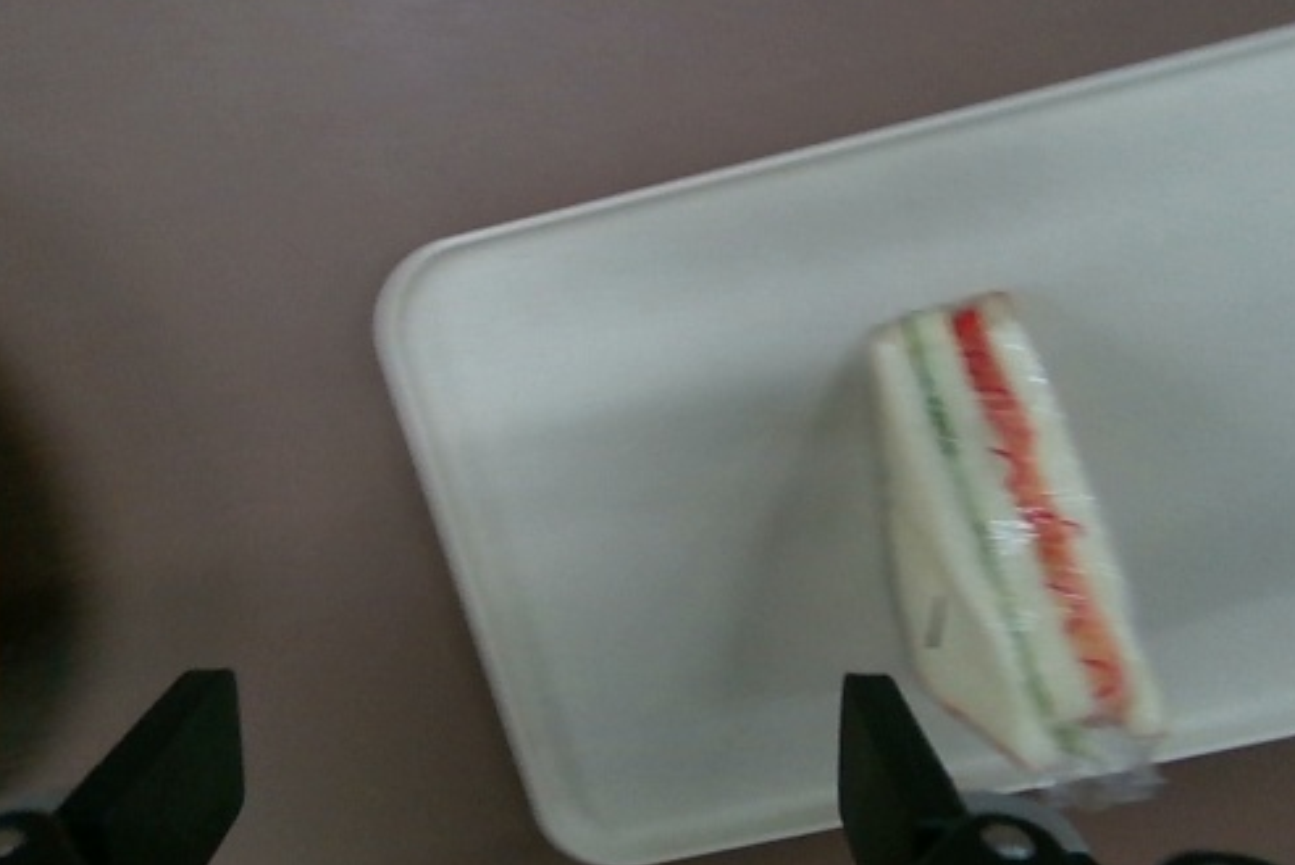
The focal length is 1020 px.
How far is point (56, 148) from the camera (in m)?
0.345
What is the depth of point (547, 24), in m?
0.332
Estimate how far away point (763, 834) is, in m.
0.414
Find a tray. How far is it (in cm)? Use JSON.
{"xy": [644, 477], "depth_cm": 37.4}
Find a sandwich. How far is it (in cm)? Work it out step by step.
Location: (1009, 532)
Edges: (927, 312), (1067, 781)
Apparent size = sqrt((1067 - 927)^2 + (781 - 312)^2) = 489 px
True size ≈ 15.1 cm
Depth = focal length * true size / apparent size = 1020 * 15.1 / 489 = 31.5 cm
